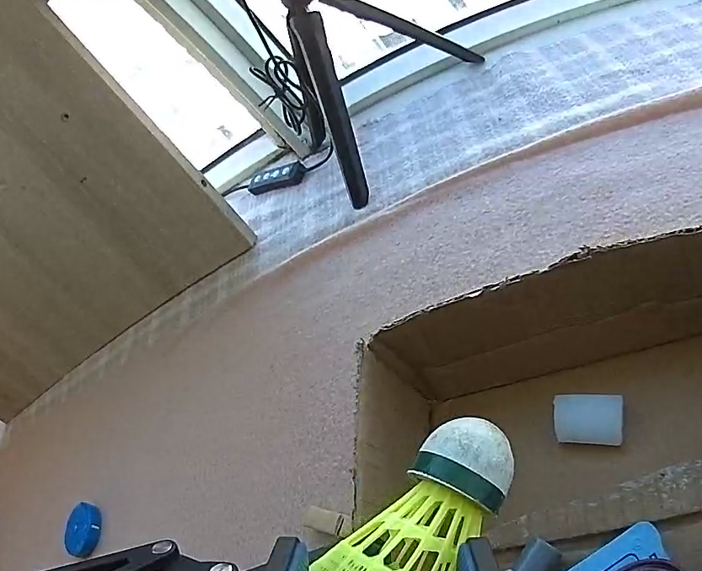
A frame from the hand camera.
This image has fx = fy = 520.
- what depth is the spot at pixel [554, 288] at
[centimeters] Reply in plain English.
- The camera is separated from the spot at pixel [554, 288] by 19.4 cm.
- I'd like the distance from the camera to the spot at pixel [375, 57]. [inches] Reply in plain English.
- The spot at pixel [375, 57] is at a depth of 19.9 in.
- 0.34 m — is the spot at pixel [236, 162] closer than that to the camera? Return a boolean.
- False
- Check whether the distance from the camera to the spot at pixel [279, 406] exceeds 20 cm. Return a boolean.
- True
